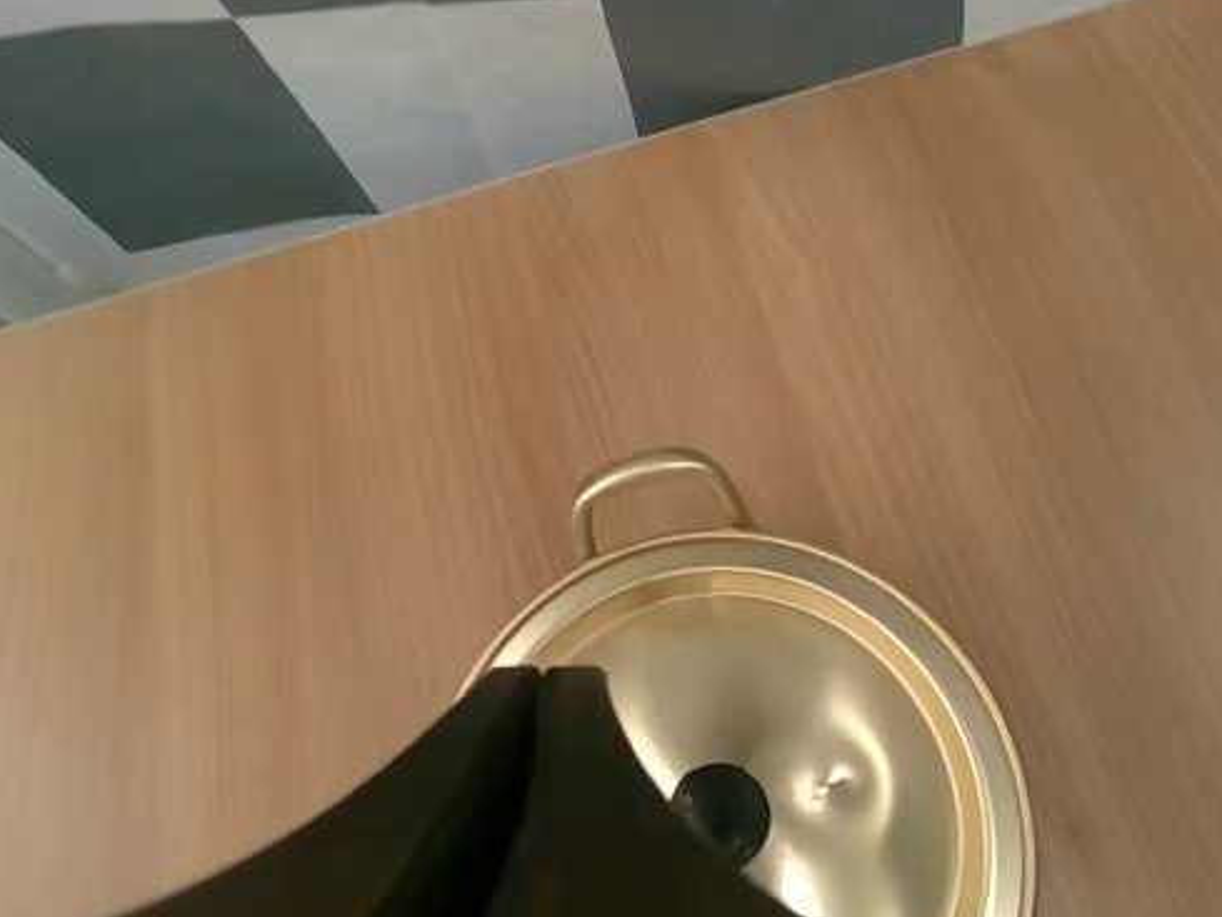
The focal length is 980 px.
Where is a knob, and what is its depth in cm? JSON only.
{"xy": [718, 808], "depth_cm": 25.6}
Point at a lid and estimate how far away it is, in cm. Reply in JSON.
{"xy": [858, 783], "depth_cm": 29.3}
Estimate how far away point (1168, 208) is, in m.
0.398
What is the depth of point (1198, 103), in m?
0.415
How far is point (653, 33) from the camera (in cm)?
42.0
